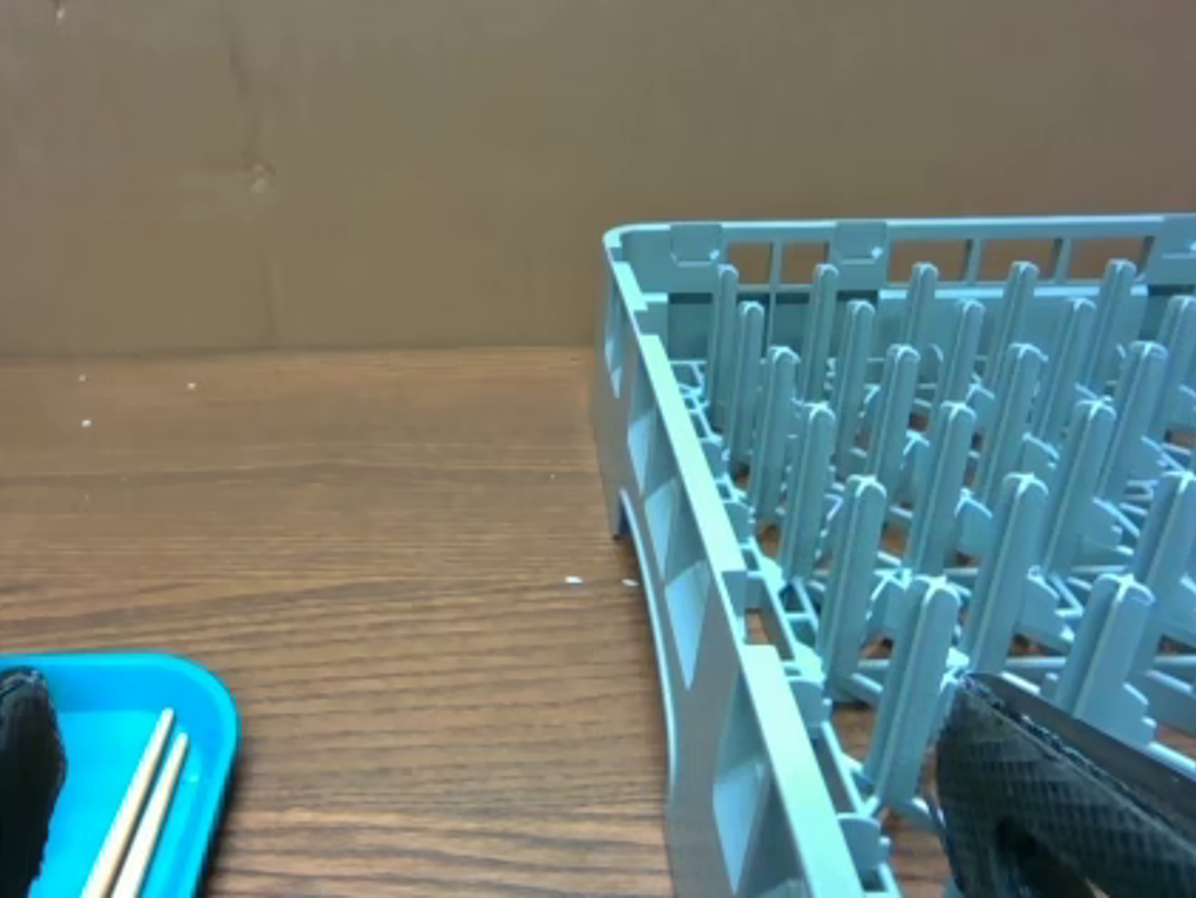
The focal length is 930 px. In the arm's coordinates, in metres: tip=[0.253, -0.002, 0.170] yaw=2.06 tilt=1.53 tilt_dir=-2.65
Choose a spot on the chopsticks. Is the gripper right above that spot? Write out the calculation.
Chopsticks: at (149, 799)
Going straight down, the gripper lands: below the picture
Gap right in the picture ≈ -0.118 m
Gap up in the picture ≈ 0.135 m
Picture right, in the arm's axes = (cos(yaw), sin(yaw)) = (cos(2.06), sin(2.06)) = (-0.470, 0.883)
Picture up, in the arm's axes = (-sin(yaw), cos(yaw)) = (-0.883, -0.470)
Move = gap right × picture right + gap up × picture up = -0.118 × (-0.470, 0.883) + 0.135 × (-0.883, -0.470) = (-0.064, -0.168) m
Goal = tip + move = (0.253, -0.002) + (-0.064, -0.168) = (0.189, -0.170) m
Length of the move = √((-0.064)² + (-0.168)²) = 0.180 m
Lined up (within 0.02 m)? 0.180 ≥ 0.02, so no
